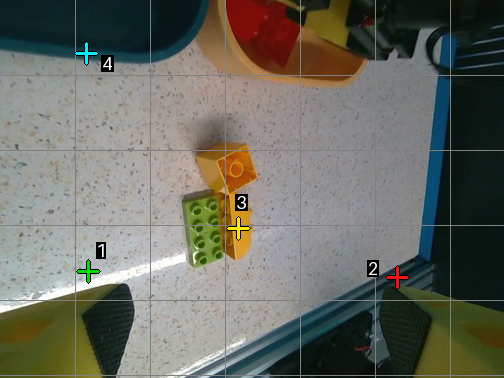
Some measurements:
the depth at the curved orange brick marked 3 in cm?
27.4 cm.
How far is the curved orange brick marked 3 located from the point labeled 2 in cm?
39.9 cm.
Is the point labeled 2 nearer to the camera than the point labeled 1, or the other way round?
The point labeled 1.
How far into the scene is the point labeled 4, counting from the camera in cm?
15.6 cm.
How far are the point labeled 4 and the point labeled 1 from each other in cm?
16.2 cm.
